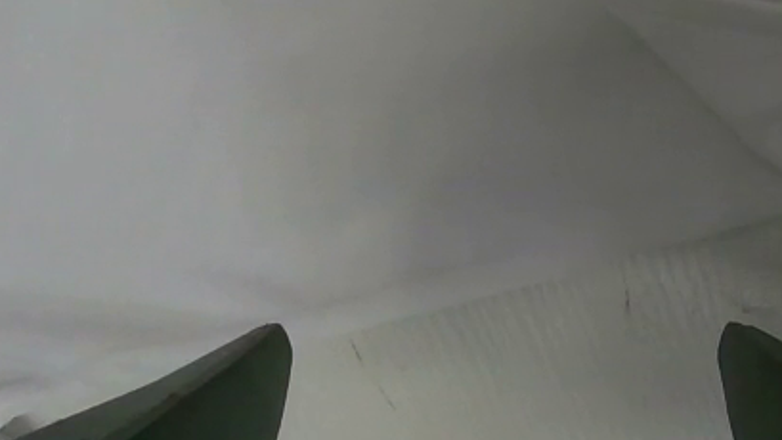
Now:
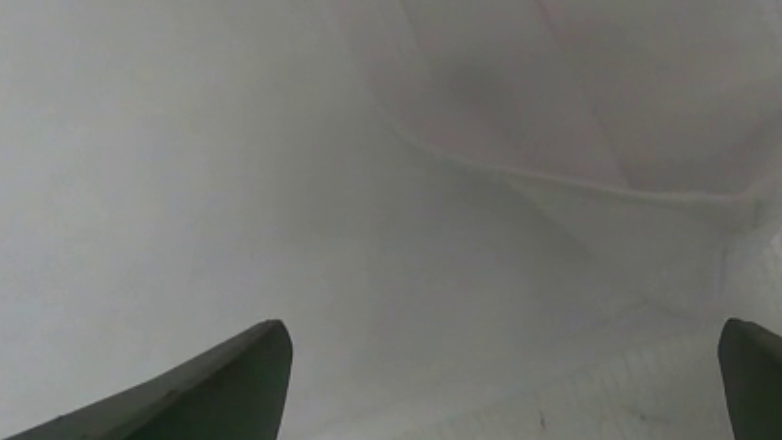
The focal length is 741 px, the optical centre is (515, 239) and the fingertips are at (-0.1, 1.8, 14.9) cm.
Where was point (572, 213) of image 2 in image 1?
[683, 45]
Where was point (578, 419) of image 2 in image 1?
[668, 304]
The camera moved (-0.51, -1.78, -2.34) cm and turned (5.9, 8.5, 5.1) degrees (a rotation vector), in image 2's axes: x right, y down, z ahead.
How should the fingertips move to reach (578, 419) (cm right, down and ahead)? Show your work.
In image 1: (668, 304)
Lens distortion: small
With the camera's turn undone = (668, 304) rotated by (-5.9, -8.5, -5.1) degrees = (566, 371)
Disparity in y = 371 - 419 = -48 px
Pixels from centre = 371 - 239 = 132 px
Depth = (focal length * move down - pixels from centre * move ahead) / disparity = (741 * (-1.78) - 132 * (-2.34)) / (-48) = (-1318.98 - (-308.88)) / (-48) = -1010.1 / (-48) = 21.0 cm
Right of the camera = (x - centre x) * depth / focal length = (578 - 515) * 21.0 / 741 = 1.8 cm
Down from the camera = (y - centre y) * depth / focal length = (419 - 239) * 21.0 / 741 = 5.1 cm
From the fingertips = (right, down, depth) - fingertips = (1.8, 5.1, 21.0) - (-0.1, 1.8, 14.9) = (1.9, 3.3, 6.1) cm
If I closed now, would that point be between the fingertips? no
